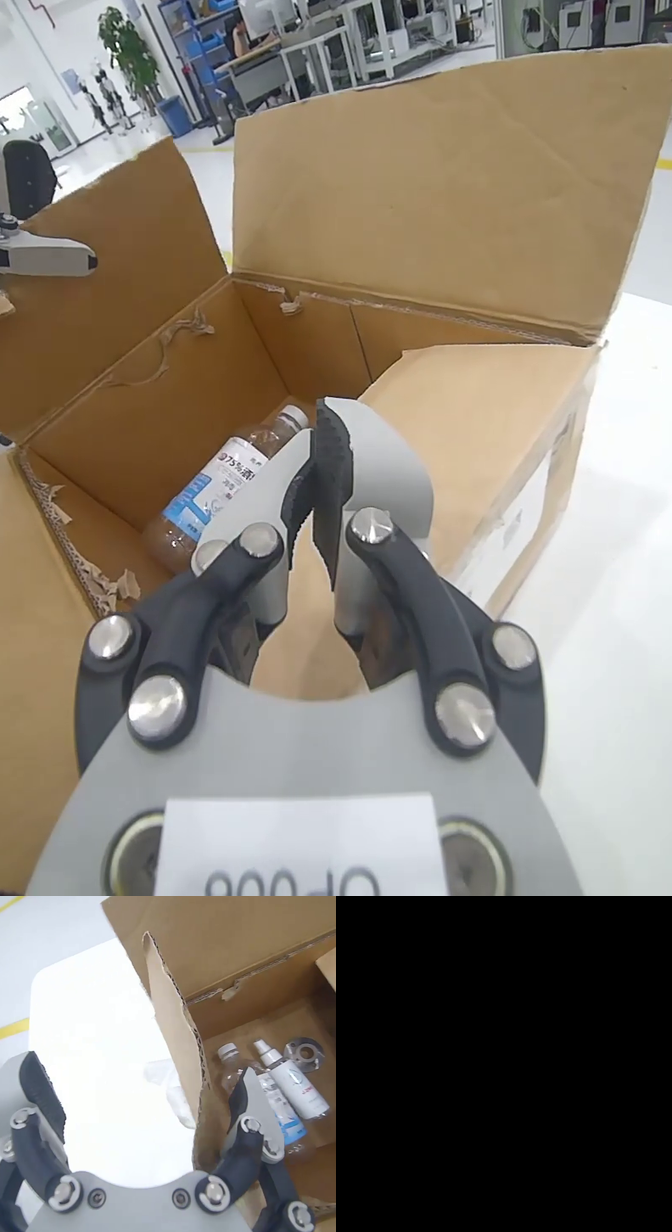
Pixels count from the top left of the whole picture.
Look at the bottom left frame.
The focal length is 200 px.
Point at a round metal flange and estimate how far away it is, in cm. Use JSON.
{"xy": [303, 1053], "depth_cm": 29.9}
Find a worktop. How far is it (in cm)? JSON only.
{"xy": [82, 1003], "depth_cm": 48.8}
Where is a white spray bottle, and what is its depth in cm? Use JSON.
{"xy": [298, 1087], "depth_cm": 26.5}
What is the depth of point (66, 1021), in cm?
49.5
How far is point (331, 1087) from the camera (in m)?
0.286
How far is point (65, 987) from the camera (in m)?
0.520
